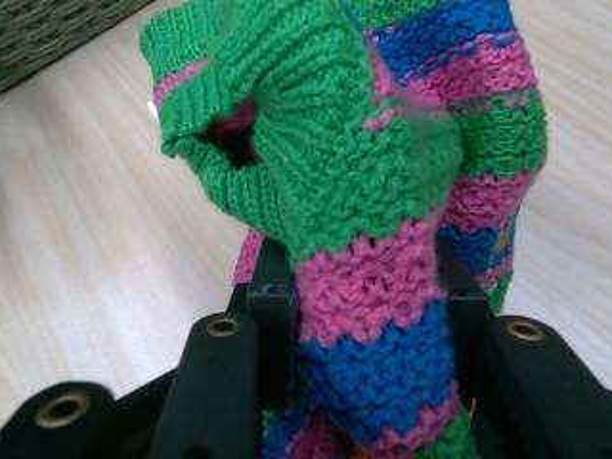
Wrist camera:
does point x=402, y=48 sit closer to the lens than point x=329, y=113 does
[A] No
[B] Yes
[A]
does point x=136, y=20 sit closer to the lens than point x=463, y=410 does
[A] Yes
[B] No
[B]
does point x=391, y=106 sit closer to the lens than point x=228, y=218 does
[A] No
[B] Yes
[B]
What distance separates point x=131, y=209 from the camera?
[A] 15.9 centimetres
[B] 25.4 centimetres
[B]
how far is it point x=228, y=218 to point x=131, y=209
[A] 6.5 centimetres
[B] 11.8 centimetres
[A]
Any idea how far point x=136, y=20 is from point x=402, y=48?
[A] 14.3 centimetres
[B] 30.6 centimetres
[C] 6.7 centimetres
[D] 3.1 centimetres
[B]
